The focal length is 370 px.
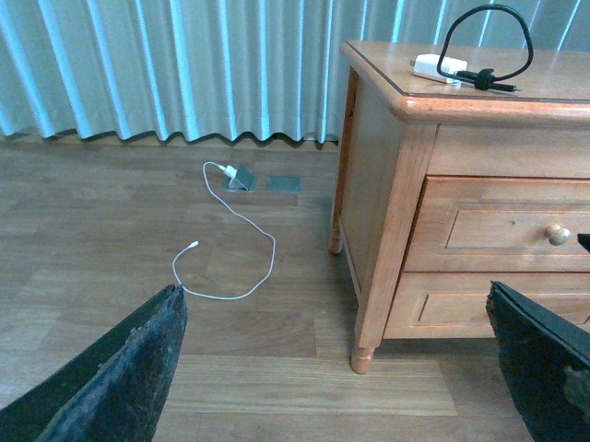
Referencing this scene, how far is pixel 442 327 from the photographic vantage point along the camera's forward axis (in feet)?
1.925

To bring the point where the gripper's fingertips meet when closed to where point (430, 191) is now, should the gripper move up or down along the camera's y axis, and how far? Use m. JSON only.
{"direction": "up", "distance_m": 0.064}

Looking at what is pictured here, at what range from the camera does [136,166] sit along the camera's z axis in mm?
1385

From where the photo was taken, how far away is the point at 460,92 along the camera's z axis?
391 millimetres

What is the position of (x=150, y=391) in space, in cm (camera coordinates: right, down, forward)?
(-3.4, 3.9, 8.5)

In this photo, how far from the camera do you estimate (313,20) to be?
132.2 centimetres

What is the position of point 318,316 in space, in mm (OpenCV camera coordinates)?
(51, 194, 795)

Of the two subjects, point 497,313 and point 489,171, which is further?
point 489,171

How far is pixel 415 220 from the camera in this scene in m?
0.466

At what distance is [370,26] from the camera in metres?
1.321

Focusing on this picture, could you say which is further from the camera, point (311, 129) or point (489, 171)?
point (311, 129)

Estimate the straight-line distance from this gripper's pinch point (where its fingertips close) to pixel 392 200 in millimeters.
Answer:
366

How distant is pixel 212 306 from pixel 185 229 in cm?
31.7

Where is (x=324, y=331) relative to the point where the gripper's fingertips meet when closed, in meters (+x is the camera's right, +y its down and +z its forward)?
(0.051, 0.196, 0.657)

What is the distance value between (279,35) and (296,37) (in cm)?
6.2

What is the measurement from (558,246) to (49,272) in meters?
1.039

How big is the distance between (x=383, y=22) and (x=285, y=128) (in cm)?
54.4

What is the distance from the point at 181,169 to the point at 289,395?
3.231 feet

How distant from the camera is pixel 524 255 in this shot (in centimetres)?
50.5

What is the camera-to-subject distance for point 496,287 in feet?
0.320

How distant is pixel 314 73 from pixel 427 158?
1.147 m

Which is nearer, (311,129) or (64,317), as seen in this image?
(64,317)

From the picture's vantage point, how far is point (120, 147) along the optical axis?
5.018ft

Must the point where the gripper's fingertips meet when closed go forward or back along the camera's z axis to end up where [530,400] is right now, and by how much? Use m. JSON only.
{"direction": "back", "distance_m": 0.019}

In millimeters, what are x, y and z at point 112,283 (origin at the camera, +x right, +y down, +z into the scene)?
(-433, 134, 867)

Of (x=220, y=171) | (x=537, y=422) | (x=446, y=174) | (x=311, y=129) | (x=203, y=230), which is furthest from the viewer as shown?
(x=311, y=129)

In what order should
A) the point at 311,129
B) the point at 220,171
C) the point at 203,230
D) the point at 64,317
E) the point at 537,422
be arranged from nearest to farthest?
the point at 537,422 < the point at 64,317 < the point at 203,230 < the point at 220,171 < the point at 311,129
